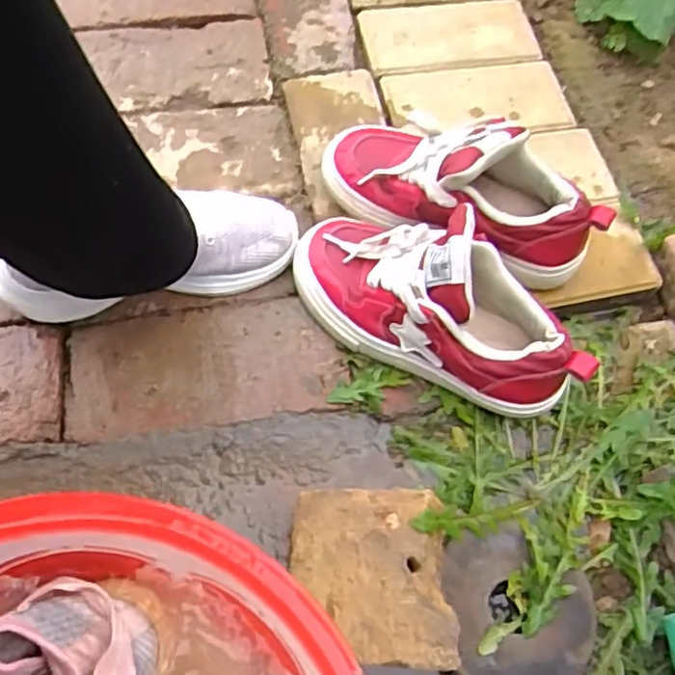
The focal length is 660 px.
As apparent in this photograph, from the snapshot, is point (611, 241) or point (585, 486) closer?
point (585, 486)

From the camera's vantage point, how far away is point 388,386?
553 mm

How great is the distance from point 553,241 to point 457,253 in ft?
0.406

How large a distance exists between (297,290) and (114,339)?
163 millimetres

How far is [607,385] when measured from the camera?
1.863ft

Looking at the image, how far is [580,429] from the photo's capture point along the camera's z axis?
1.822 ft

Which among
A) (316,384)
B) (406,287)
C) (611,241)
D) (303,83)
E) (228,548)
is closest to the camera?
(228,548)

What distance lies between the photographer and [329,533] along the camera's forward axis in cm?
45.9

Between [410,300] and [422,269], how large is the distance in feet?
0.081

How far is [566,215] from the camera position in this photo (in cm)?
52.6

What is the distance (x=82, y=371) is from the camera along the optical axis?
551mm

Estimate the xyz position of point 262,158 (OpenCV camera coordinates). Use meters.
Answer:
(-0.073, -0.175, 0.650)

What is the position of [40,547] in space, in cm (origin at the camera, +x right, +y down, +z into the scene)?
(-18.1, 12.8, 40.5)

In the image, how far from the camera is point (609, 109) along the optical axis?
738 mm

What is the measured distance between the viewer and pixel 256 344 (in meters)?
0.570

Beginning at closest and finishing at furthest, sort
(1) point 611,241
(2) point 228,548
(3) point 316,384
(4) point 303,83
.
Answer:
(2) point 228,548 < (3) point 316,384 < (1) point 611,241 < (4) point 303,83

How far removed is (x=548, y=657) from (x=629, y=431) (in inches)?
7.51

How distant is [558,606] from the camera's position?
478 millimetres

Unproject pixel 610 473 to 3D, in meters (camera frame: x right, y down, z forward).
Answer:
(0.223, 0.111, 0.540)

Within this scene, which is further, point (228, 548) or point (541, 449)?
point (541, 449)

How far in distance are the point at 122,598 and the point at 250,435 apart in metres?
0.159

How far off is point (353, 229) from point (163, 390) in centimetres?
20.8

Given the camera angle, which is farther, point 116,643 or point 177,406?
point 177,406
